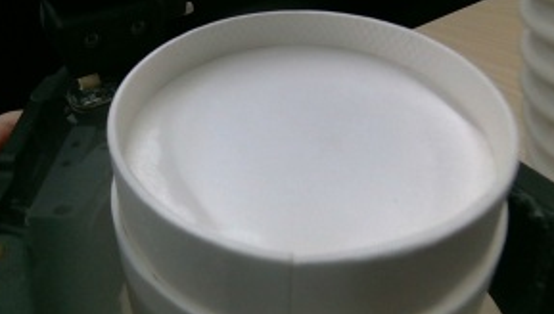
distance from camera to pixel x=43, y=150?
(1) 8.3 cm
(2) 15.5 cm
(2)
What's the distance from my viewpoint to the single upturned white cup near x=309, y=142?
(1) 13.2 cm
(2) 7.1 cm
(2)
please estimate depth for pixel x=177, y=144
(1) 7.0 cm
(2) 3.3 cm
(1)
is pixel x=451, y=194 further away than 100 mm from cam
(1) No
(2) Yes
(1)
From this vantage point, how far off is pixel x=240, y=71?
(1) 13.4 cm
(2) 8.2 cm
(2)
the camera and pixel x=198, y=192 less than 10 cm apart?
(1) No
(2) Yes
(2)
